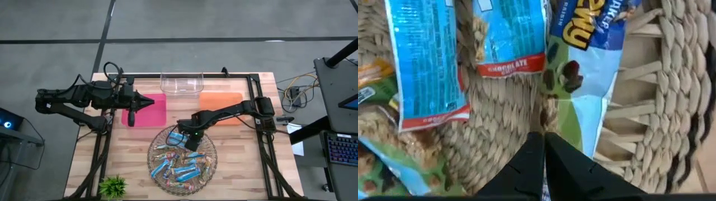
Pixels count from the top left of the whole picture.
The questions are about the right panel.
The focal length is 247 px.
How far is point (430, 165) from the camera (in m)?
0.13
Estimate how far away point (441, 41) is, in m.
0.10
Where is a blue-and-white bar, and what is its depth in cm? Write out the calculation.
Pixel: (587, 59)
Opposite edges: (550, 35), (620, 61)
Apparent span = √((620 − 550)² + (61 − 35)²) = 75 px
Real span ≈ 3.1 cm
Depth = focal length × real span ÷ apparent span = 247 × 3.1 ÷ 75 = 10.2 cm
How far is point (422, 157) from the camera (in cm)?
12.5
